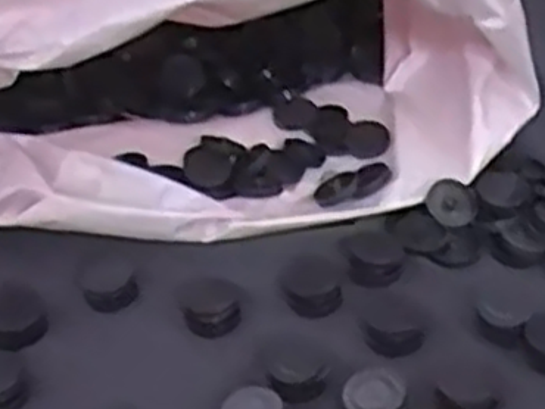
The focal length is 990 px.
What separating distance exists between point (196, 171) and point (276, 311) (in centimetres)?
15.0

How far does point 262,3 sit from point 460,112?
0.186m

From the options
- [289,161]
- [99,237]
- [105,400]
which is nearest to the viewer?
[105,400]

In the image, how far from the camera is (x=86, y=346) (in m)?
0.583

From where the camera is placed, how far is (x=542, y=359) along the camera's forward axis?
54.6 centimetres

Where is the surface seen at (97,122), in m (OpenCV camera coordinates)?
(-0.132, -0.062, 0.747)

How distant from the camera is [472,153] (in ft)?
2.219

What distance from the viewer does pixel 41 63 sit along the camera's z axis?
577 millimetres

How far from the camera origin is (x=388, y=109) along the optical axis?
74.6cm

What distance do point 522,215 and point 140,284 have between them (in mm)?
245

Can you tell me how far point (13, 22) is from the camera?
0.571 m

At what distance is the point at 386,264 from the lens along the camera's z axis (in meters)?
0.612

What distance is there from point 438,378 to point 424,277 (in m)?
0.079

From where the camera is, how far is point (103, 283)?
606 millimetres

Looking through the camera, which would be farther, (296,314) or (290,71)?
(290,71)

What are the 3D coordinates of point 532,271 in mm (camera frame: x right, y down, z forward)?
(159, 41, 613)

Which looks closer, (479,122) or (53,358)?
(53,358)

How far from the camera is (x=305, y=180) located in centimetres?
70.2

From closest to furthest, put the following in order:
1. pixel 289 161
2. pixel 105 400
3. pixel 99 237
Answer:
pixel 105 400
pixel 99 237
pixel 289 161

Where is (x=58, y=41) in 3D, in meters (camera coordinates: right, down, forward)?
(-0.124, -0.094, 0.569)

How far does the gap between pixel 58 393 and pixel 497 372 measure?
24.2cm

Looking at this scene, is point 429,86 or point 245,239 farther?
point 429,86

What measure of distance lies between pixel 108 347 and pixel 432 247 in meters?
0.211
